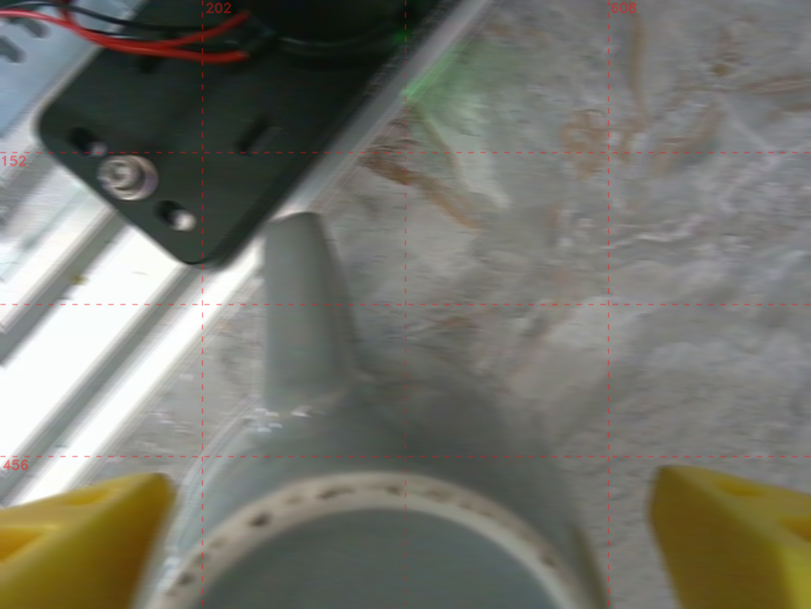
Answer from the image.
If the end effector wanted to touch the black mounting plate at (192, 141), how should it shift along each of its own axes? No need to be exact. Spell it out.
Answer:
Left by seven centimetres, up by five centimetres, forward by nine centimetres
